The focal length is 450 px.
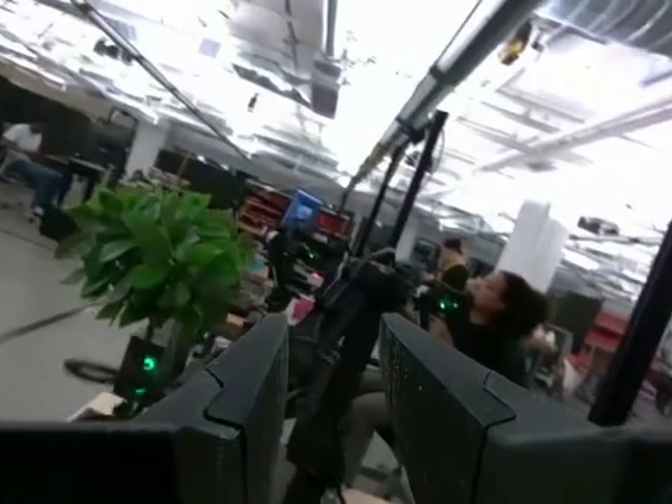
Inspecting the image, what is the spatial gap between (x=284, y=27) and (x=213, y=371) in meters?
4.55

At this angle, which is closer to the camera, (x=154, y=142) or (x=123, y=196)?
(x=123, y=196)

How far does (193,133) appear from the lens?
5312 mm

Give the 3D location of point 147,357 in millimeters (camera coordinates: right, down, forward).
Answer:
(-895, 501, 2075)

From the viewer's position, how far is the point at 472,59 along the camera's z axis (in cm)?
238.2

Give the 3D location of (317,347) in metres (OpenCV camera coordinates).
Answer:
(-0.022, 0.105, 0.496)

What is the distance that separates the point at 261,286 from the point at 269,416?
1.98 m

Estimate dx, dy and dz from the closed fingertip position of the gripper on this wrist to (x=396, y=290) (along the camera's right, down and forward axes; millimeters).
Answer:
(76, 30, 486)

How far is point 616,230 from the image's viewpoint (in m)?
4.96

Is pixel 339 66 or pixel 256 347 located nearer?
pixel 256 347

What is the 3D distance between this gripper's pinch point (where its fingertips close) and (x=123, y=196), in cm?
45.0

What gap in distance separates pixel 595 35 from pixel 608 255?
3172mm

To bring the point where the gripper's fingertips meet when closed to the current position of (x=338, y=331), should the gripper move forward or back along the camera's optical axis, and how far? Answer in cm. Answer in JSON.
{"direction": "forward", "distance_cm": 40.7}

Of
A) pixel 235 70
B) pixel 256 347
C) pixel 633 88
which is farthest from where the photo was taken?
pixel 235 70

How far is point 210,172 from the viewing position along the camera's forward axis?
17.259 feet

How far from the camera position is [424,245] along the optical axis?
5.22 m

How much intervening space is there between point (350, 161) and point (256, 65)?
1510mm

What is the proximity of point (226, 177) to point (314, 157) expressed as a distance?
41.95 inches

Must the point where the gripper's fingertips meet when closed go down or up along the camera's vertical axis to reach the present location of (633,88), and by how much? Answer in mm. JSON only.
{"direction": "up", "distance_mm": 1108}

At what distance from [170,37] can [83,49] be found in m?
1.01

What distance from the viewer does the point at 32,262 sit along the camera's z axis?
4084 millimetres

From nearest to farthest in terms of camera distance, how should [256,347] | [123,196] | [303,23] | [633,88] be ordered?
[256,347], [123,196], [633,88], [303,23]

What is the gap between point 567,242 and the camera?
4841 millimetres

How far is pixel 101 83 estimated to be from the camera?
5075 millimetres

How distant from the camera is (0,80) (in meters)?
4.78

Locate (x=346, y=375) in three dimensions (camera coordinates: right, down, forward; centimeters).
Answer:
(1.3, 17.5, 64.2)

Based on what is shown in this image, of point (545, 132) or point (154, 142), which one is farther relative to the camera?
point (154, 142)
